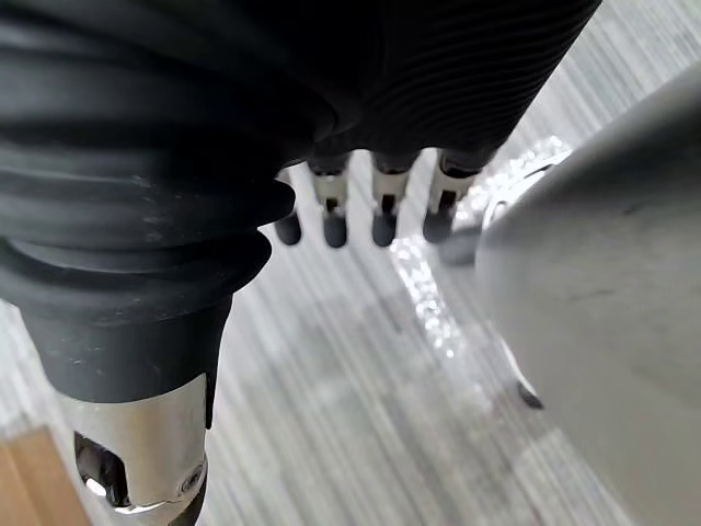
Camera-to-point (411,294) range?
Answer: 57.8 cm
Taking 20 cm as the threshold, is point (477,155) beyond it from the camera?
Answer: no
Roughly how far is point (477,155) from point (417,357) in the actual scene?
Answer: 52.1 cm
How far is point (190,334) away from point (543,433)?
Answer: 63.8 cm
